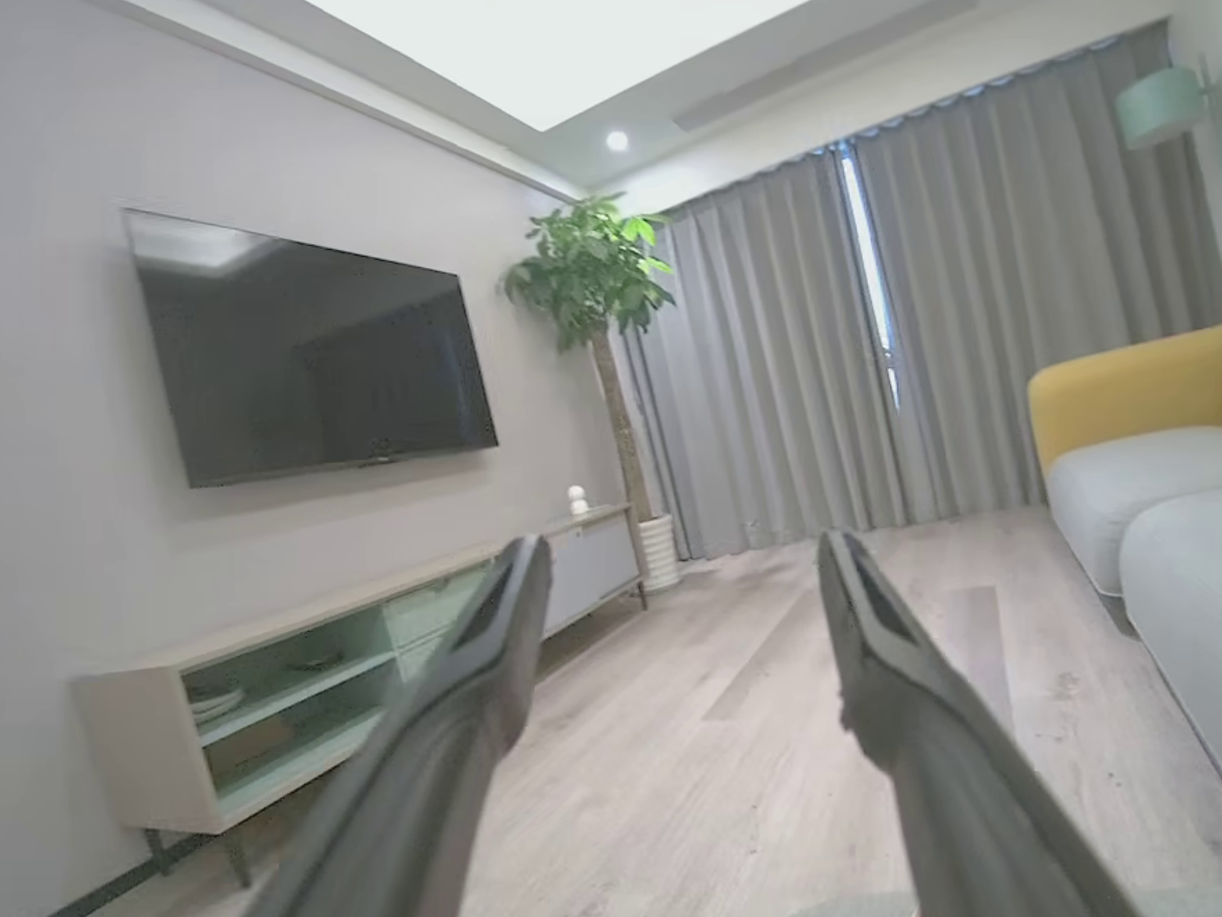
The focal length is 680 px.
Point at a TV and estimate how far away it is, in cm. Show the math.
Location: (313, 346)
Edges: (298, 242), (330, 469)
Apparent size = √((330 − 298)² + (469 − 242)²) = 229 px
Physical size ≈ 72.2 cm
Depth = focal length × physical size / apparent size = 680 × 72.2 / 229 = 214.4 cm
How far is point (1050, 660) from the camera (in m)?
1.59
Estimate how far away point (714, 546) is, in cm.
412.4
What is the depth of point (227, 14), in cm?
204.3
